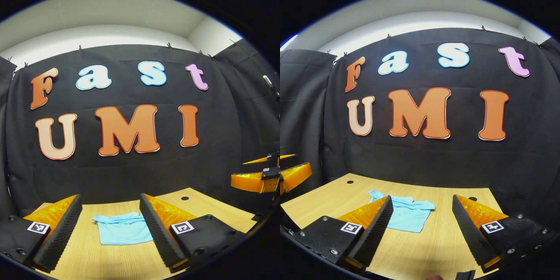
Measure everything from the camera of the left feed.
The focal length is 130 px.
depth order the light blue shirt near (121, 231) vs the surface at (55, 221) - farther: The light blue shirt near (121, 231).
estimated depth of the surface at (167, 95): 76.9 centimetres.
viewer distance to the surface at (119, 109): 70.7 centimetres.
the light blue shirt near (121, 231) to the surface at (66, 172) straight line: 52.0 centimetres.
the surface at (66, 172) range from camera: 65.1 centimetres.
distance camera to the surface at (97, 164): 69.5 centimetres.
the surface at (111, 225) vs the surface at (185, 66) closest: The surface at (111, 225).
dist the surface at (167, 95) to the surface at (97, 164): 67.0 centimetres.
